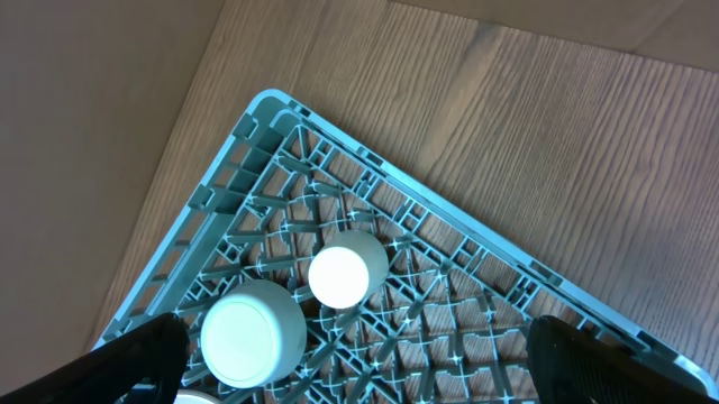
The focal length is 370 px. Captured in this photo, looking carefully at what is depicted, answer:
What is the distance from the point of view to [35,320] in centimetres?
46.6

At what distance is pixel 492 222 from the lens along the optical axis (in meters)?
0.42

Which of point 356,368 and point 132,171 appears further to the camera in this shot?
point 132,171

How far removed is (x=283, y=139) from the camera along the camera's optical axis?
18.90 inches

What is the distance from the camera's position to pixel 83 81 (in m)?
0.42

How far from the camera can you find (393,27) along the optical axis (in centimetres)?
47.9

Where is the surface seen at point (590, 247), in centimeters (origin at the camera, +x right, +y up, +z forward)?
(25.4, -5.1, 39.3)

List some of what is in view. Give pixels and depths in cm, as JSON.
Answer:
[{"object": "white cup", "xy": [340, 276], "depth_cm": 33.1}]

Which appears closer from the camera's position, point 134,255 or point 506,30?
point 506,30

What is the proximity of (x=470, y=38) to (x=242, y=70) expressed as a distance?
1.050ft

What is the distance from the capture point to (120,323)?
16.65 inches

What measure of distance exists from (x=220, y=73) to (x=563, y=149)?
47.5 centimetres

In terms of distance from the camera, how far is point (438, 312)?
423 millimetres

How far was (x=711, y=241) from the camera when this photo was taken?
1.198ft

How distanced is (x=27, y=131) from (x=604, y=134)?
0.63 meters

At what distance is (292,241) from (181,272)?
0.472 feet

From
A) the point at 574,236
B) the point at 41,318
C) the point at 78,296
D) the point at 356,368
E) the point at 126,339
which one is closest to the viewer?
the point at 126,339

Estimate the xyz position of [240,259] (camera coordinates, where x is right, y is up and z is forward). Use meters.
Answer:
(-0.154, -0.080, 0.487)
